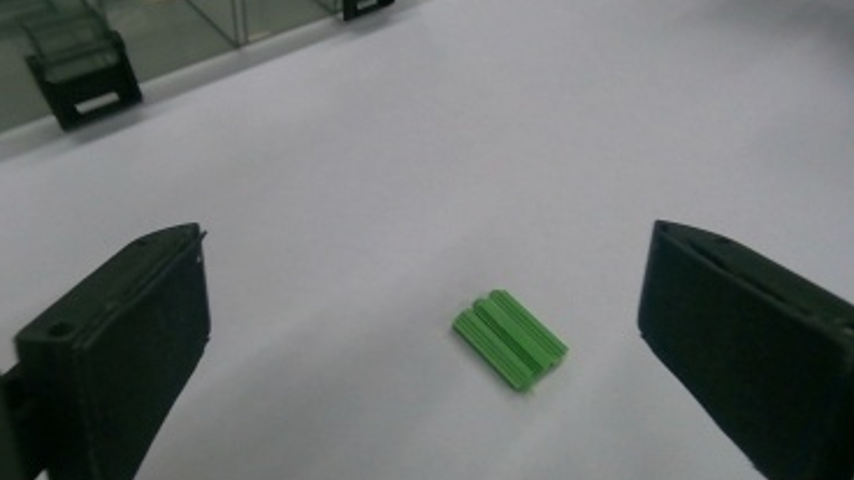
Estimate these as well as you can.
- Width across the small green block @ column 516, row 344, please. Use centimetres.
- About 2.5 centimetres
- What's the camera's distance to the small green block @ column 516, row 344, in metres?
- About 0.137 metres
